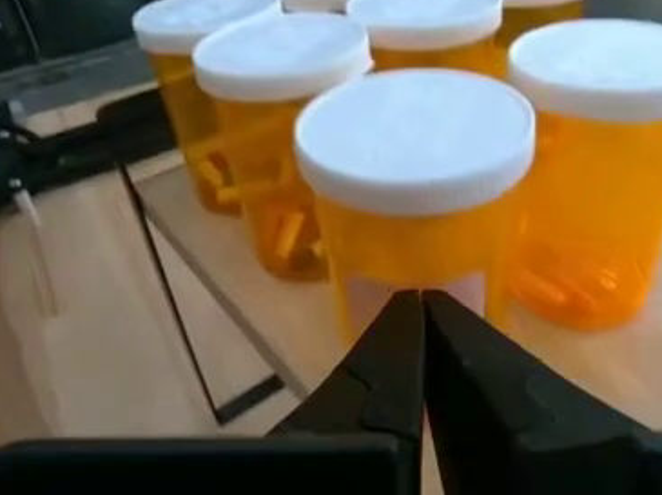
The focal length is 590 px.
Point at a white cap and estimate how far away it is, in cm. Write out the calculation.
Location: (416, 136)
Edge pixels: (296, 142), (534, 142)
Span in the image = 534 - 296 = 238 px
Actual span ≈ 4.2 cm
Depth = focal length × actual span / span in the image = 590 × 4.2 / 238 = 10.4 cm
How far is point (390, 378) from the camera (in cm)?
7.1
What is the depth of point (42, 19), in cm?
313.2
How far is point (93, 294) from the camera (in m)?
0.395
